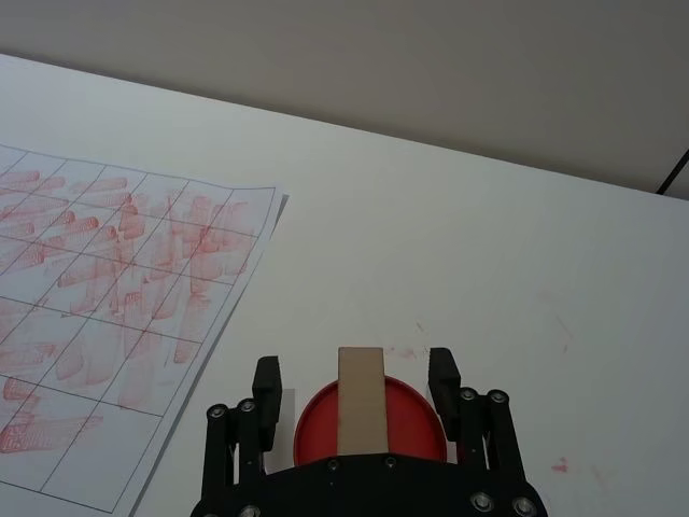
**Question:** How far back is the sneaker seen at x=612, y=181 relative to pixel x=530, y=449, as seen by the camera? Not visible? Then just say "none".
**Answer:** none

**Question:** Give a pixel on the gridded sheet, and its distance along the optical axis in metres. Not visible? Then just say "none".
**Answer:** x=97, y=292, 0.240 meters

